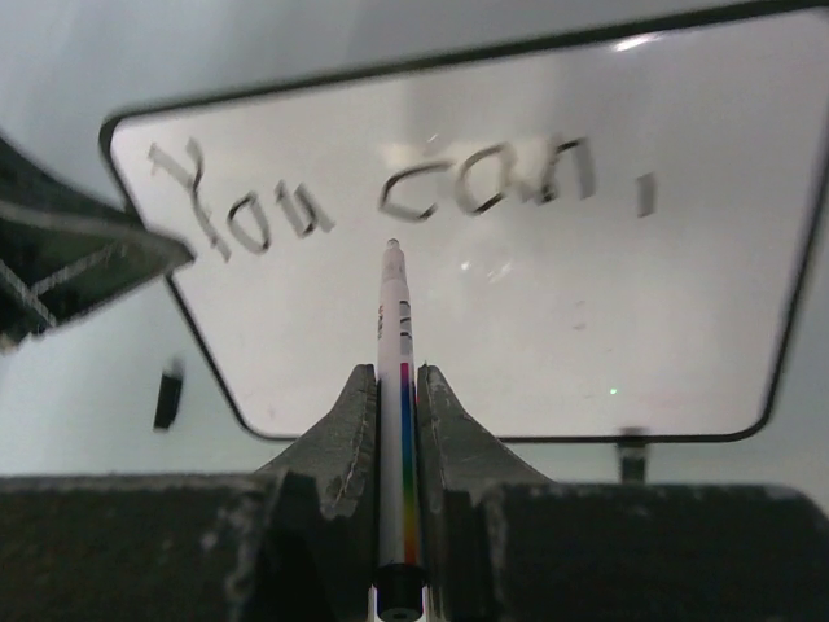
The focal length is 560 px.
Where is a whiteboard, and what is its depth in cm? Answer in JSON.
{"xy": [587, 169], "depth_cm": 21.6}
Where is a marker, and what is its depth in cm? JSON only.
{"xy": [400, 575], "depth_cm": 8.4}
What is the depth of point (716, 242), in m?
0.224
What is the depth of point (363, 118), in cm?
22.1
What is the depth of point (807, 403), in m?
0.296
